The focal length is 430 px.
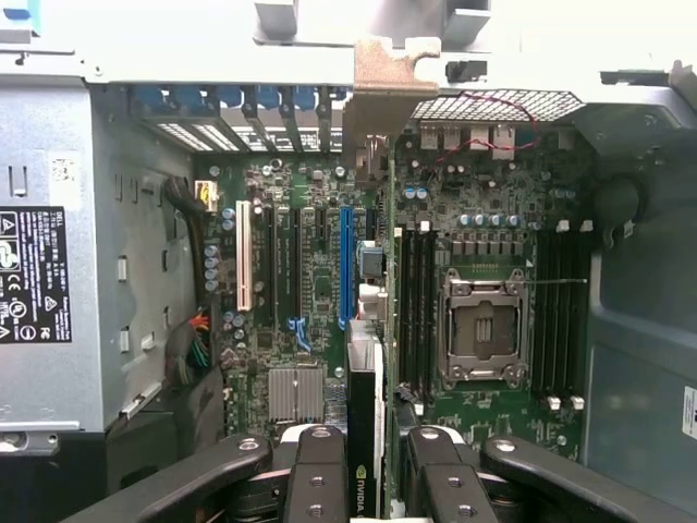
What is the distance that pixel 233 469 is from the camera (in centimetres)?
9.0

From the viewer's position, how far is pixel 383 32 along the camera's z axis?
35.4cm

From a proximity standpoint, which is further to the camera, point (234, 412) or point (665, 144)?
point (234, 412)

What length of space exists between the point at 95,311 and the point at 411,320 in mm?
231

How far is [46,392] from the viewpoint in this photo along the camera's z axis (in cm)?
20.3

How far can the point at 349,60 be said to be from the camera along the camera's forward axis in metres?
0.194

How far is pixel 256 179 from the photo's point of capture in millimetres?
343

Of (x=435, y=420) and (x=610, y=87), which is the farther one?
(x=435, y=420)

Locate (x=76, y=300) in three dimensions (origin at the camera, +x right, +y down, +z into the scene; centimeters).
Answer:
(-12.8, 1.6, 20.1)

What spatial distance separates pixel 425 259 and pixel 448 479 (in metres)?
0.274

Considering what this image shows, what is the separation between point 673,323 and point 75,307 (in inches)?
13.75

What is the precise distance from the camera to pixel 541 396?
360 mm

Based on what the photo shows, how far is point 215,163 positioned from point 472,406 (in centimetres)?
29.3

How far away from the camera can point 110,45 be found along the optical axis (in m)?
0.188

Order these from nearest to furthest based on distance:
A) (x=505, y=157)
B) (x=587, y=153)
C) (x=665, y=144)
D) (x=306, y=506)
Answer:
(x=306, y=506)
(x=665, y=144)
(x=505, y=157)
(x=587, y=153)

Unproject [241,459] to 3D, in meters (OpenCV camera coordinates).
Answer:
(-0.023, 0.042, 0.093)

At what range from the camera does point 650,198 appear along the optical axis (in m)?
0.294

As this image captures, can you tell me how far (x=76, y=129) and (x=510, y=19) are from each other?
345 millimetres

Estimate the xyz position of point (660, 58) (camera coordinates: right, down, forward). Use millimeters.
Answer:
(160, -107, 217)

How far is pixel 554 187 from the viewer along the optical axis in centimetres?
35.3

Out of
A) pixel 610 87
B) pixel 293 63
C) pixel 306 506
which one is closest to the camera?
pixel 306 506

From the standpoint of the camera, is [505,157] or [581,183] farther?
[581,183]

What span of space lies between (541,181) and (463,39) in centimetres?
13.5
